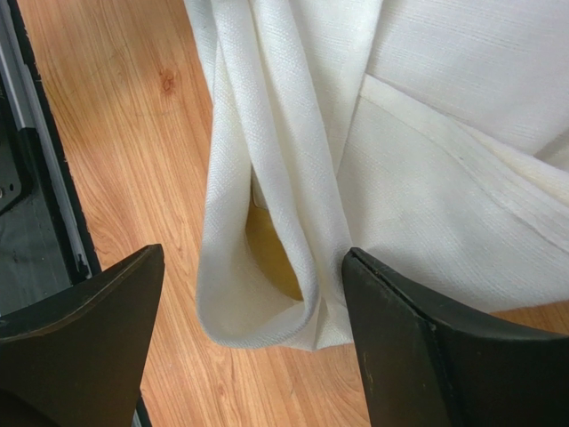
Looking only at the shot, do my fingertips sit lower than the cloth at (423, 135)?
Yes.
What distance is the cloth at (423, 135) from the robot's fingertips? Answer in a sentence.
The fingertips are 8.3 cm from the cloth.
